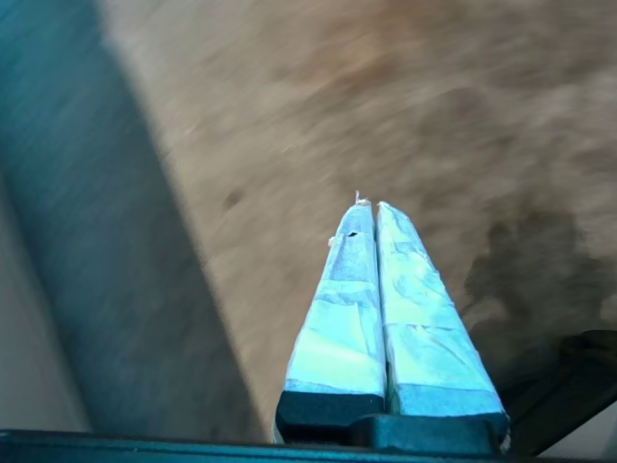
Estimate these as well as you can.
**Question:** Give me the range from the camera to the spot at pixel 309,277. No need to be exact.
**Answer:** It's 0.56 m away.

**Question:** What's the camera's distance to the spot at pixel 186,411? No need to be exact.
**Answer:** Around 0.58 m.

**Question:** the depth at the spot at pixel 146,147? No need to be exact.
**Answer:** Its depth is about 0.57 m.

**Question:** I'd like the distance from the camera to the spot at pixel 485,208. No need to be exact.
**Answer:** It's 0.54 m away.

